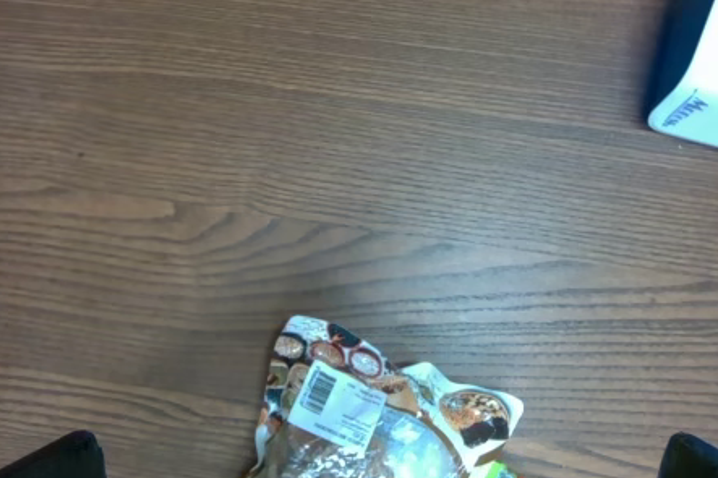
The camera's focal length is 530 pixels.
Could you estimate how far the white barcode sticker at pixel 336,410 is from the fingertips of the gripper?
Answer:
About 21.6 centimetres from the white barcode sticker at pixel 336,410.
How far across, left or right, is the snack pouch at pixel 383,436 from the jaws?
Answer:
0.5 centimetres right, approximately.
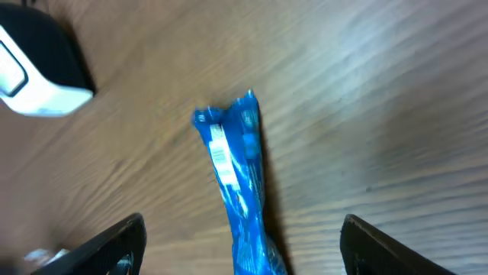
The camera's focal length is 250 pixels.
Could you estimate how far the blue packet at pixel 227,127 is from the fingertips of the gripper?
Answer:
About 11.8 centimetres from the blue packet at pixel 227,127.
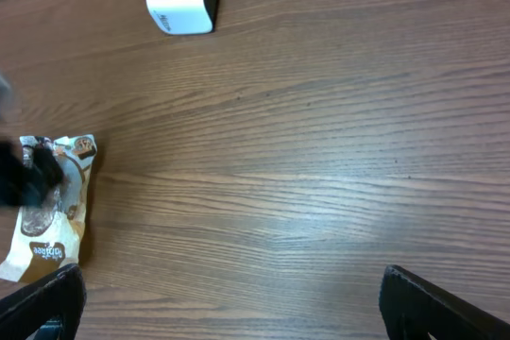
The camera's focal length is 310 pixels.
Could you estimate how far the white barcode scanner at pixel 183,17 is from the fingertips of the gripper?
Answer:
About 41.8 centimetres from the white barcode scanner at pixel 183,17.
